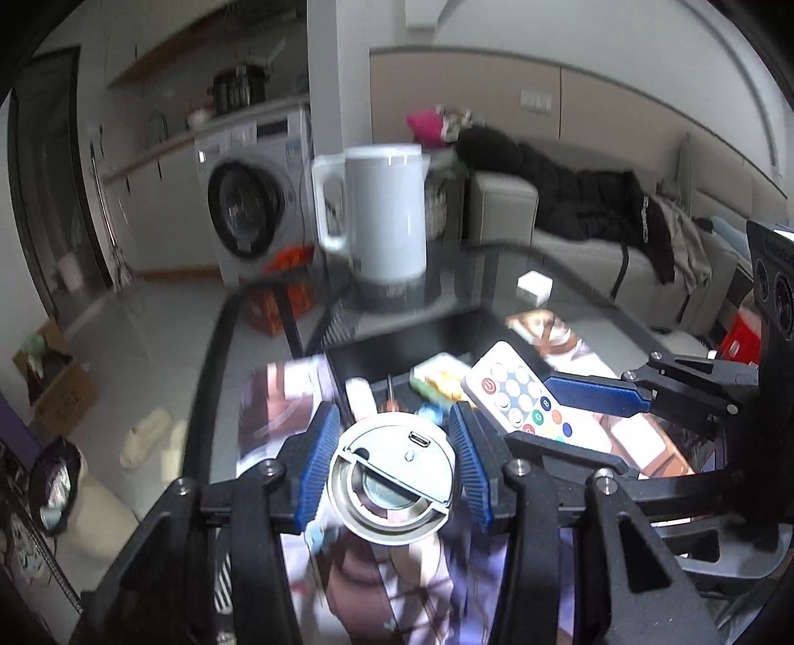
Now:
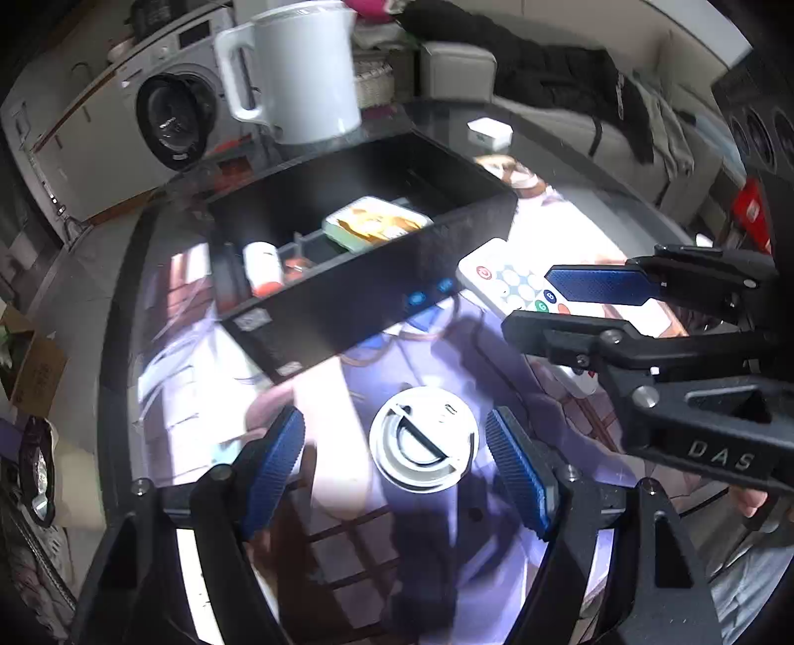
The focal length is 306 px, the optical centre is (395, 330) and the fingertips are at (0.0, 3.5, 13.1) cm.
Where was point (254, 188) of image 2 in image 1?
[362, 342]
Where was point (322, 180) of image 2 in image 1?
[409, 336]
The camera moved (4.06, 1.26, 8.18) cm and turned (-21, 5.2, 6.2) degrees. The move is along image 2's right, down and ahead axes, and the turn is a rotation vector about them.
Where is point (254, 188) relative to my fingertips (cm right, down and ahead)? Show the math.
Same point in image 1: (362, 342)
Lens distortion: too large to triangulate
Depth by eye: about 17.9 cm
Right of the camera: about -9.7 cm
Down from the camera: about -9.8 cm
Offset = (right, down, depth) - fingertips = (-9.7, -9.8, 17.9) - (0.0, 3.5, 13.1) = (-9.7, -13.3, 4.8) cm
If I closed now, would that point be between the fingertips? no
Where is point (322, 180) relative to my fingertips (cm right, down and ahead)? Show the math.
Same point in image 1: (409, 336)
Lens distortion: too large to triangulate
Depth by eye: about 20.4 cm
Right of the camera: about -5.4 cm
Down from the camera: about -11.2 cm
Offset = (right, down, depth) - fingertips = (-5.4, -11.2, 20.4) - (0.0, 3.5, 13.1) = (-5.4, -14.7, 7.3) cm
If I closed now, would that point be between the fingertips? no
